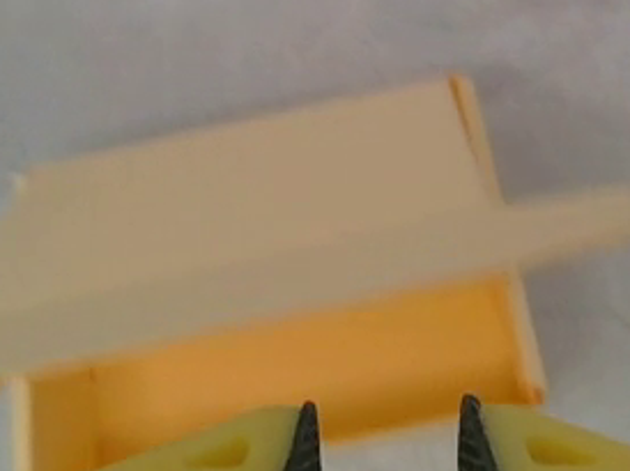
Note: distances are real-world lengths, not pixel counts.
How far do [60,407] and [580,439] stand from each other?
0.24 meters

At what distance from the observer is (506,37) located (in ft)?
1.10

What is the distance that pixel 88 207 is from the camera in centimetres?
27.5

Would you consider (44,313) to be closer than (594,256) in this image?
Yes

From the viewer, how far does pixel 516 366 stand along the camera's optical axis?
0.949 ft

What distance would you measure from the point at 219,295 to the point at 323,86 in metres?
0.17

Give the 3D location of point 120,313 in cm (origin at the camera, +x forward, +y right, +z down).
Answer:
(19.6, -4.0, 1.6)

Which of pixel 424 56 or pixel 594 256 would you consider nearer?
pixel 594 256

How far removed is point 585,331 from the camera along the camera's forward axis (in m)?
0.29

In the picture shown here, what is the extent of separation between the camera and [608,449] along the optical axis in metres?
0.08

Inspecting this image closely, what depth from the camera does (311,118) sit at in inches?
12.07

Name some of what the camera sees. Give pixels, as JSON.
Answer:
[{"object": "paper box", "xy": [260, 226]}]

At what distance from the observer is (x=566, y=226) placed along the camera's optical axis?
177 mm

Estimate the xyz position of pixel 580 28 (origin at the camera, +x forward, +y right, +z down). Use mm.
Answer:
(329, 100, -78)

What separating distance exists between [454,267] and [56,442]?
169 mm

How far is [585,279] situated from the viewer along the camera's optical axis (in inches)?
11.81

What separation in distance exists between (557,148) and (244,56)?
12.8 centimetres

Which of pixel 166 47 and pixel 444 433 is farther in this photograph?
pixel 166 47
